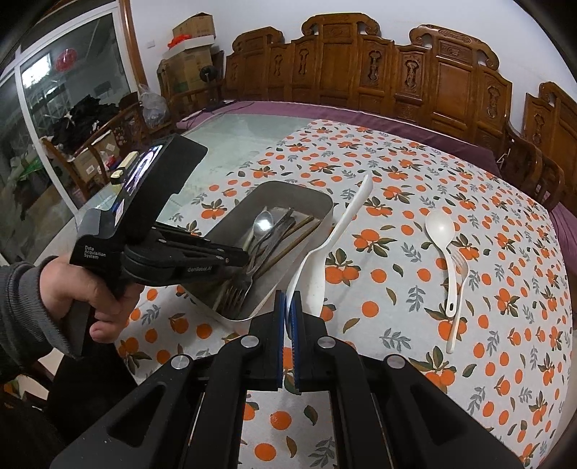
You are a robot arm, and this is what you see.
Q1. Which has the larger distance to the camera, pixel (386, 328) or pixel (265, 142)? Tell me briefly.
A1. Of the pair pixel (386, 328) and pixel (265, 142), the one farther out is pixel (265, 142).

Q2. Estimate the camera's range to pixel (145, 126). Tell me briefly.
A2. The camera is separated from pixel (145, 126) by 1134 mm.

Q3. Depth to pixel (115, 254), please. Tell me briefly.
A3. The camera is separated from pixel (115, 254) by 115 mm.

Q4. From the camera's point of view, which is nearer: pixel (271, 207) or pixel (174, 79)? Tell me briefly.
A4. Of the two, pixel (271, 207) and pixel (174, 79), the one nearest the camera is pixel (271, 207).

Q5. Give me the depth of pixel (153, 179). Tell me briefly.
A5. From where the picture was taken, pixel (153, 179) is about 120 mm away.

